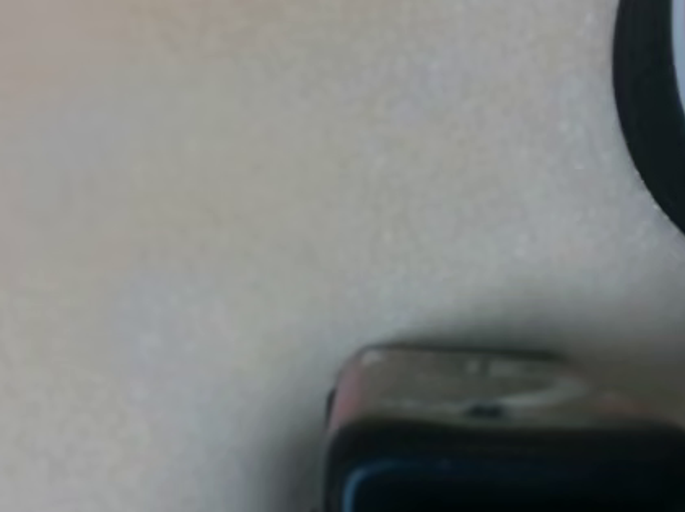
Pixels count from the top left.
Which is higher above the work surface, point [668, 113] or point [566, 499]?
Point [566, 499]

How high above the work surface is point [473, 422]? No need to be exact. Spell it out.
Seven centimetres

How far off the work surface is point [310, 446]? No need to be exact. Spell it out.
Zero centimetres

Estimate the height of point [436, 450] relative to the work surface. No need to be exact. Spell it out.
Eight centimetres

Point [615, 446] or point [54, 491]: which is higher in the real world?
Point [615, 446]

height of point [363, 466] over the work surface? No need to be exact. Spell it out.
Eight centimetres

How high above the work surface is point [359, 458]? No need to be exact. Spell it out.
Eight centimetres

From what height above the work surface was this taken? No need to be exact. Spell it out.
Eighteen centimetres

